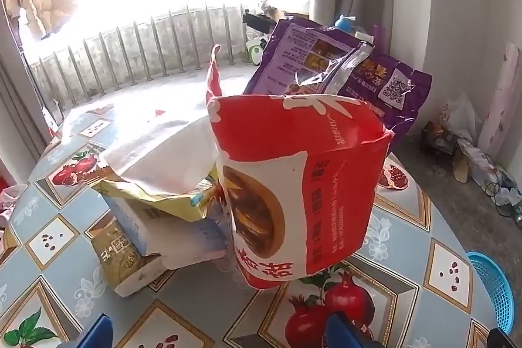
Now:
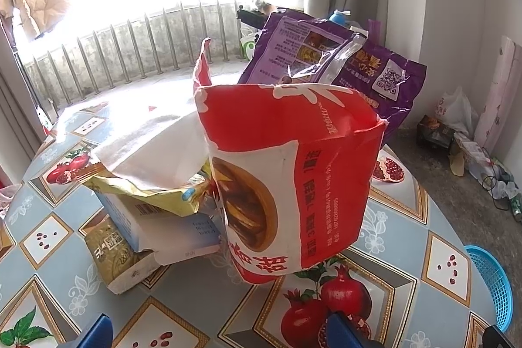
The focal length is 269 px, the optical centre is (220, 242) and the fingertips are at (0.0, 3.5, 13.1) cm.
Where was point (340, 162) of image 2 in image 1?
[346, 171]
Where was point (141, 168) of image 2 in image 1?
[149, 173]
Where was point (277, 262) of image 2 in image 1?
[283, 268]
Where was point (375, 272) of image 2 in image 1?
[379, 279]
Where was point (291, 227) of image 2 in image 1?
[298, 234]
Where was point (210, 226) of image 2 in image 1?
[216, 231]
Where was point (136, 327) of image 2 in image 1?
[142, 330]
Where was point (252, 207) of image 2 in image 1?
[261, 215]
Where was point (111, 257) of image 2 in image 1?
[118, 260]
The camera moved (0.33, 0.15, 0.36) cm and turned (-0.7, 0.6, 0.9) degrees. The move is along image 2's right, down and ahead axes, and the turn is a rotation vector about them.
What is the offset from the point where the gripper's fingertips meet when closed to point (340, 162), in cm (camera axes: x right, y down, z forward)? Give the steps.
Match in image 1: (346, 171)
Lens distortion: too large to triangulate
Depth ≈ 12.2 cm
Right of the camera ≈ 6.1 cm
Down from the camera ≈ -4.1 cm
Offset = (right, down, depth) - fingertips = (6.1, -4.1, 12.2) - (0.0, 3.5, 13.1) = (6.1, -7.6, -0.9) cm
Between the fingers? no
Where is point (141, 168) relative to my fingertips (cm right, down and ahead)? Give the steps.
Match in image 1: (149, 173)
Lens distortion: small
Without the rotation = (149, 173) rotated by (0.7, -0.6, -0.9) degrees = (145, 170)
Parallax in x = 145 - 141 = 4 px, too small to triangulate
Depth ≈ 21.1 cm
Right of the camera ≈ -6.6 cm
Down from the camera ≈ -6.2 cm
Offset = (right, down, depth) - fingertips = (-6.6, -6.2, 21.1) - (0.0, 3.5, 13.1) = (-6.6, -9.7, 8.0) cm
Between the fingers? no
